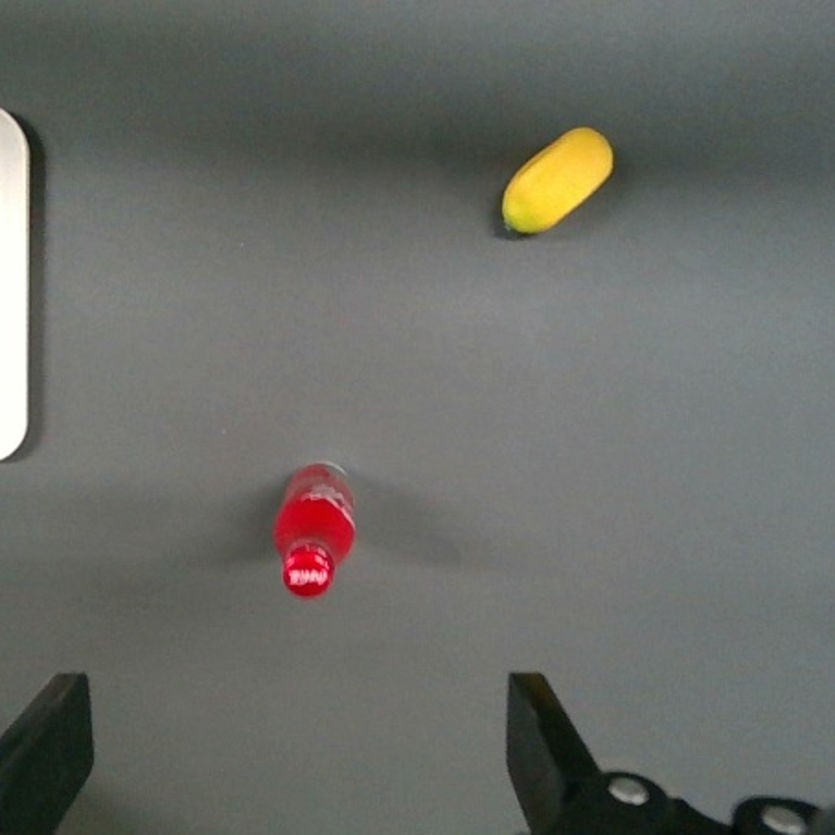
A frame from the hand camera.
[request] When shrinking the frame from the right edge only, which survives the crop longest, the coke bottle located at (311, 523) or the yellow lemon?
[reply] the coke bottle
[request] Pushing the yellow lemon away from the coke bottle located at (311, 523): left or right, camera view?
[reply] right
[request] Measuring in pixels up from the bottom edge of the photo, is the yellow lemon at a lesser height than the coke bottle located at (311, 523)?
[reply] no
